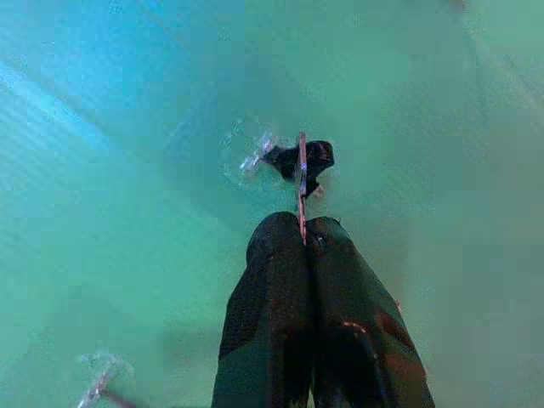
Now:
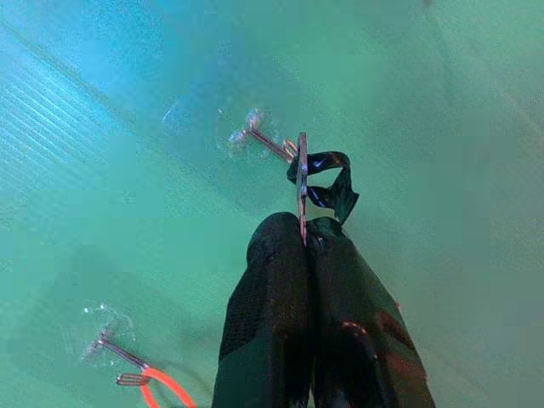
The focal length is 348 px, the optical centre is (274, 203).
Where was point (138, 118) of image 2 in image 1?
[138, 145]
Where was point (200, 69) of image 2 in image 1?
[206, 89]
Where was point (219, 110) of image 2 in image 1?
[228, 135]
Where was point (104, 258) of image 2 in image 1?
[100, 300]
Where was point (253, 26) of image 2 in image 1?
[266, 40]
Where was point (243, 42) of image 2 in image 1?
[255, 58]
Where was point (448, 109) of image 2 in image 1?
[480, 129]
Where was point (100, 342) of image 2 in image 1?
[97, 392]
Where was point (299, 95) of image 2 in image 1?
[317, 117]
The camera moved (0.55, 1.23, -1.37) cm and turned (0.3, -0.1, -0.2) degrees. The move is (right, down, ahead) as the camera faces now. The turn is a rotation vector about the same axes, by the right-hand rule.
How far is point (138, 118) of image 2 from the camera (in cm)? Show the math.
Same point in image 1: (138, 145)
Lens distortion: small
Without the rotation = (138, 145) rotated by (-0.3, 0.1, 0.2) degrees = (139, 146)
Shift in y = 146 - 118 = 28 px
Pixels from centre = 146 - 203 = -57 px
Depth = (focal length * move down - pixels from centre * move ahead) / shift = (348 * 1.23 - (-57) * (-1.37)) / 28 = (428.04 - 78.09) / 28 = 349.95 / 28 = 12.5 cm
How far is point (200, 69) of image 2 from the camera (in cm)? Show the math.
Same point in image 1: (206, 89)
Lens distortion: small
Without the rotation = (206, 89) rotated by (-0.3, 0.1, 0.2) degrees = (207, 91)
Shift in y = 91 - 69 = 22 px
Pixels from centre = 91 - 203 = -112 px
Depth = (focal length * move down - pixels from centre * move ahead) / shift = (348 * 1.23 - (-112) * (-1.37)) / 22 = (428.04 - 153.44) / 22 = 274.6 / 22 = 12.5 cm
